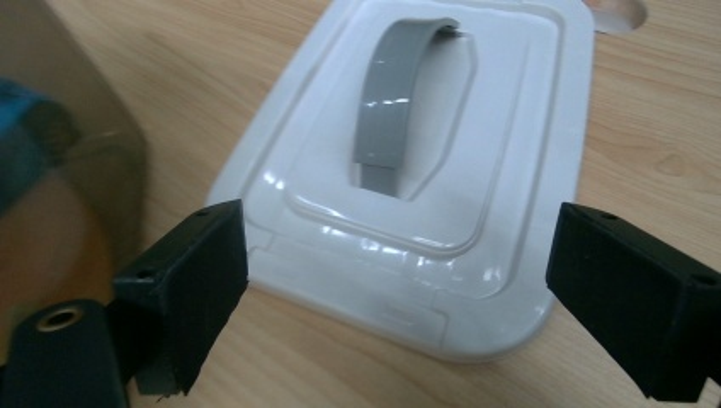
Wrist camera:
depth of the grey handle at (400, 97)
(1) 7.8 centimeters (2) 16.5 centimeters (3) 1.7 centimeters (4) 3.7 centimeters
2
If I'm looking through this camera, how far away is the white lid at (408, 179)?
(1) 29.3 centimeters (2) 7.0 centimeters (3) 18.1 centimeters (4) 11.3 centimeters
3
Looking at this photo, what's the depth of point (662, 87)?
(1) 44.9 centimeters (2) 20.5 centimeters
2
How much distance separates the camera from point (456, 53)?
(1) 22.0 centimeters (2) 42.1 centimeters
1
